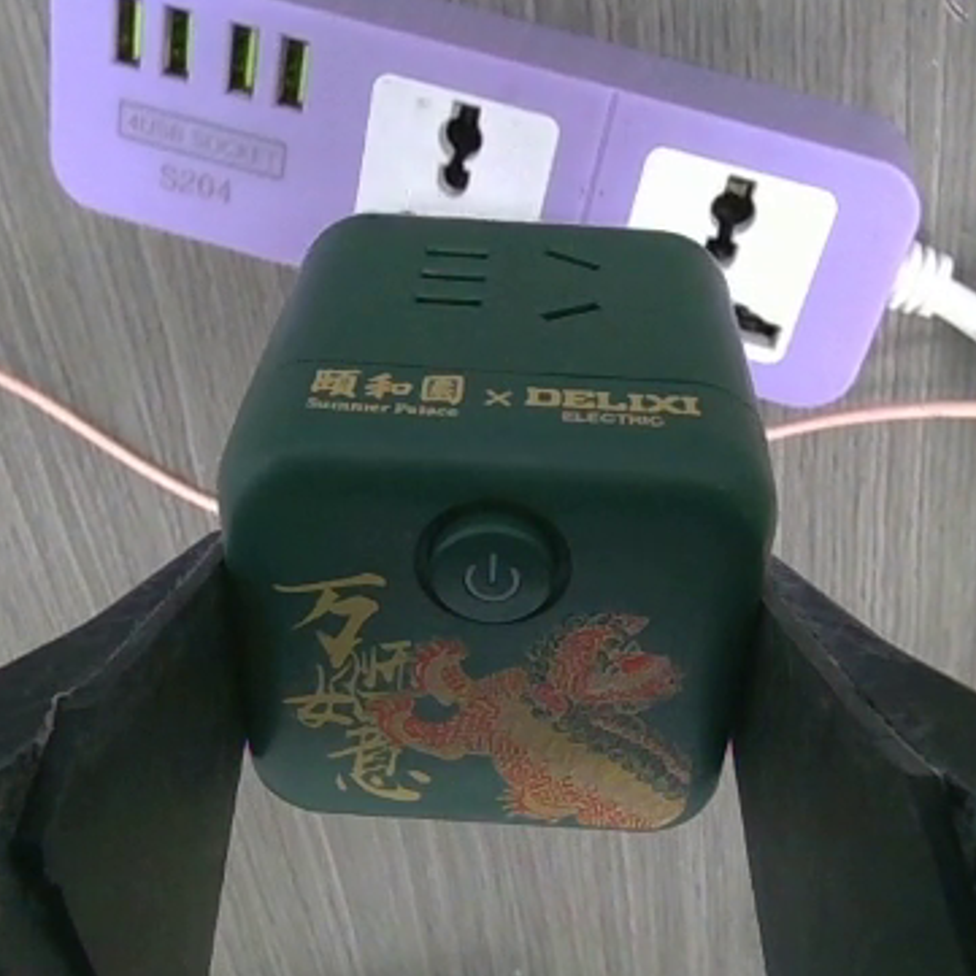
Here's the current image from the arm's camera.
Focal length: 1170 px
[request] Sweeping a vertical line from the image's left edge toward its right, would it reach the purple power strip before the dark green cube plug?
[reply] yes
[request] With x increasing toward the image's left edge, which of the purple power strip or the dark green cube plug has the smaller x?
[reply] the dark green cube plug
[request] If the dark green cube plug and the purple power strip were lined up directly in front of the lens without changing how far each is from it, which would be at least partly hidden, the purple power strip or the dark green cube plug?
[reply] the purple power strip
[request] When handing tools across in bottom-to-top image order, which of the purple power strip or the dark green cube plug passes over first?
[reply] the dark green cube plug
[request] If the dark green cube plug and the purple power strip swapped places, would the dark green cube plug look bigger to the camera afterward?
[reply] no
